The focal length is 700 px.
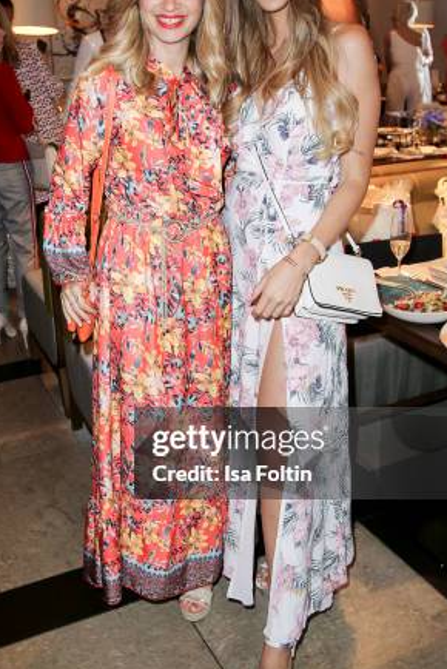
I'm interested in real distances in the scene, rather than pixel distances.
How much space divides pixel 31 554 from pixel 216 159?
1496mm

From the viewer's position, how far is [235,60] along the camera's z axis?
170 cm

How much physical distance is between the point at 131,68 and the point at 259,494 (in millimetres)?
1122

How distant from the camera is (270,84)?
5.33 ft

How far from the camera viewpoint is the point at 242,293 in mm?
1772

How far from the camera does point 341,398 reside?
70.1 inches

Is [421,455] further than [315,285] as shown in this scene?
Yes

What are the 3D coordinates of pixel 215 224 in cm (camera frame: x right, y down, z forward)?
(-2, -27, 171)

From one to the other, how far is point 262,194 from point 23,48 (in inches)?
116

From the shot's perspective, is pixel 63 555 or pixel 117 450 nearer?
pixel 117 450

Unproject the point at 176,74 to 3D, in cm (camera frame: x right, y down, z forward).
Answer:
(-11, -62, 163)

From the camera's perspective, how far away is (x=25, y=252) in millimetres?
4123

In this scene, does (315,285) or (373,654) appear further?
(373,654)

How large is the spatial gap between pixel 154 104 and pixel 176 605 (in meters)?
1.45

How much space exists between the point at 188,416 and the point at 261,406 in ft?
0.62

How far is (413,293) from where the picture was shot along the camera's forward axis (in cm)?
211

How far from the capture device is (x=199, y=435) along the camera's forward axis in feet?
6.08

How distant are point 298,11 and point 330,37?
0.10 meters

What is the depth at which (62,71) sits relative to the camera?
25.2 ft

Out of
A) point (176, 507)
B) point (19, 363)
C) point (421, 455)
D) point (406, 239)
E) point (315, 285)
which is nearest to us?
point (315, 285)

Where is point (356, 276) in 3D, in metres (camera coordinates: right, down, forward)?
(0.31, -0.13, 1.62)

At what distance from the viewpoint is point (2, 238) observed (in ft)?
13.6

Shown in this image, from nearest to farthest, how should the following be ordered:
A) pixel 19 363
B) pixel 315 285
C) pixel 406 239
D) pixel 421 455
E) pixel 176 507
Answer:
pixel 315 285 < pixel 176 507 < pixel 406 239 < pixel 421 455 < pixel 19 363
